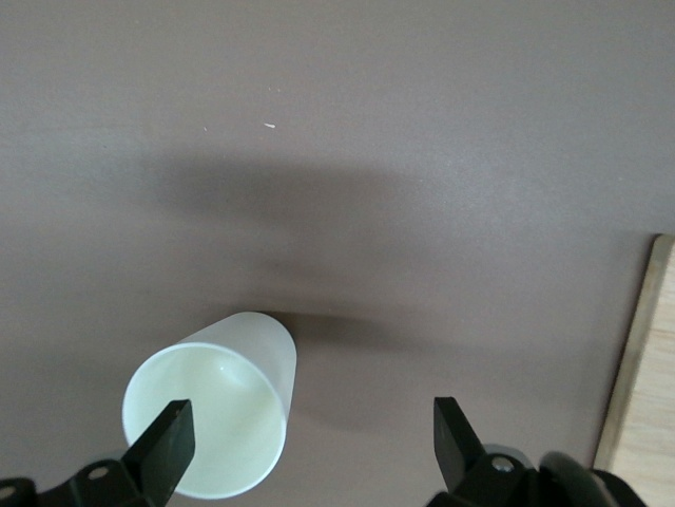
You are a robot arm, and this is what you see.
1. How far across, left or right, is the cup at (233, 369) from the jaws in cm? Positive means right.
-5.6
2. Still short of the cup at (233, 369) after the jaws advance 20 centimetres straight ahead? (yes/no)
No.
